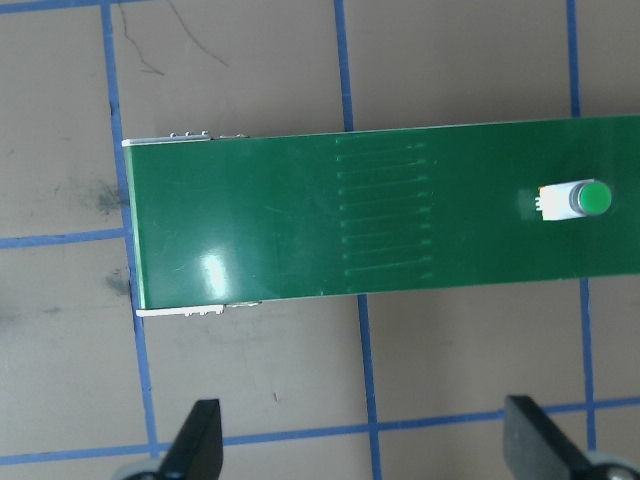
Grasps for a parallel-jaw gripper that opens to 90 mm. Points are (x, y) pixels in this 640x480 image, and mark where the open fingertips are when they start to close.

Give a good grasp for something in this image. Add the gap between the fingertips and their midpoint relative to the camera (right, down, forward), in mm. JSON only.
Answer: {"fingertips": [[567, 167], [580, 230]], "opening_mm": 56, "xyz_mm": [213, -33, 395]}

